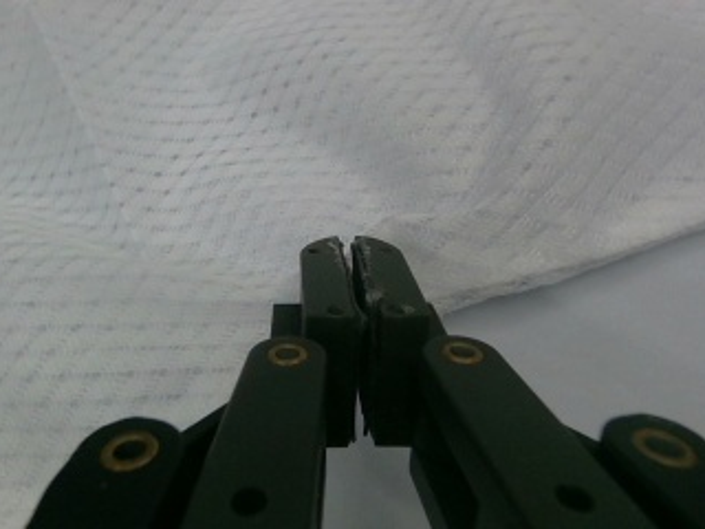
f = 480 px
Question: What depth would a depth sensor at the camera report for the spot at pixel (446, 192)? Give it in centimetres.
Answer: 13.2

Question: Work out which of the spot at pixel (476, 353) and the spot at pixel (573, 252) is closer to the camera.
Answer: spot at pixel (476, 353)

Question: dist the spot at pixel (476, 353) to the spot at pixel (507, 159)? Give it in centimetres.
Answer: 7.5

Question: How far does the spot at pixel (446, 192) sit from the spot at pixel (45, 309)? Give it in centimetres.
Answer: 11.3

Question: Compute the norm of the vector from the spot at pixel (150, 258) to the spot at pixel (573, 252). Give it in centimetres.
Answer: 11.3

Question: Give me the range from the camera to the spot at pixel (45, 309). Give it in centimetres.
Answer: 12.3

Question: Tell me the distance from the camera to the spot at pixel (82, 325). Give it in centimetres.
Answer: 12.0

